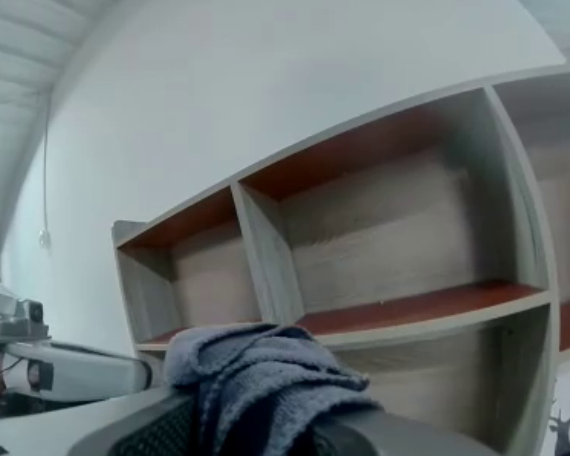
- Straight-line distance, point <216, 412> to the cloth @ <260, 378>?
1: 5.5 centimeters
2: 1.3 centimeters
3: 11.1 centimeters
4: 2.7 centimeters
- 4
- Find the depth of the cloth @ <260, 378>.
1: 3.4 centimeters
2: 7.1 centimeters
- 2
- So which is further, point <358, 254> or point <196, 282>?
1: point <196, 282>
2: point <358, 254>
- 1
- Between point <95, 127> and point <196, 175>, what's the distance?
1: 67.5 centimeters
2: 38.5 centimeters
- 1
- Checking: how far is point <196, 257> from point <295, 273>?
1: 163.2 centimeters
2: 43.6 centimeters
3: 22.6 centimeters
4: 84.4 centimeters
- 3
